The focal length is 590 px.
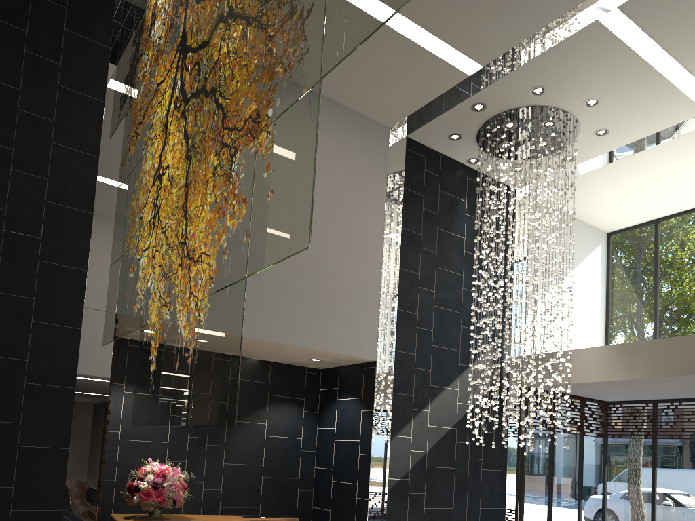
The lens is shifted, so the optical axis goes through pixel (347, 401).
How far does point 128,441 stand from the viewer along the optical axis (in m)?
6.92

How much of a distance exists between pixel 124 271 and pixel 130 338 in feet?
11.1

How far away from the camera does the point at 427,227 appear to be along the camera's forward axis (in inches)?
320

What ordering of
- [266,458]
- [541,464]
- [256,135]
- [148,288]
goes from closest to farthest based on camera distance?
[256,135], [148,288], [266,458], [541,464]

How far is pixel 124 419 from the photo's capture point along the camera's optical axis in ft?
22.7

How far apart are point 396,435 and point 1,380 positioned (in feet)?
14.7

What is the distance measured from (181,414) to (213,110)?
1411 millimetres

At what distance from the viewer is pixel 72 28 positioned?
5.52 m

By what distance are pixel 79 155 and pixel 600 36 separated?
528 cm

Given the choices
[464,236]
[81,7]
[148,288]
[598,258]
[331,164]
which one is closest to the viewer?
[148,288]

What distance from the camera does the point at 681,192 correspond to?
908 cm

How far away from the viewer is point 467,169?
28.4ft

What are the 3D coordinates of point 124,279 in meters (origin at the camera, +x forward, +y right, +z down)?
(3.73, -1.42, -0.77)

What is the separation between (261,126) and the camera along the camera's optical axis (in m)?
2.25

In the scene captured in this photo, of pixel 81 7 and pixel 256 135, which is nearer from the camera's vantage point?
pixel 256 135

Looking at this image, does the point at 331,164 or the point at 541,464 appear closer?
the point at 331,164

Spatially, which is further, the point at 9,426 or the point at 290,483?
the point at 290,483

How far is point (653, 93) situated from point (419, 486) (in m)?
5.47

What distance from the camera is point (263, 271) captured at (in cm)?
660

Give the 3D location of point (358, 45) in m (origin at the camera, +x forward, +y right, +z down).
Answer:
(1.75, 0.03, -1.06)

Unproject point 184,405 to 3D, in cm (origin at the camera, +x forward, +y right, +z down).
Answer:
(262, -73, 2)

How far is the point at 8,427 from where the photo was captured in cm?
508

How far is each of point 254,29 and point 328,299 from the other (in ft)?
15.4
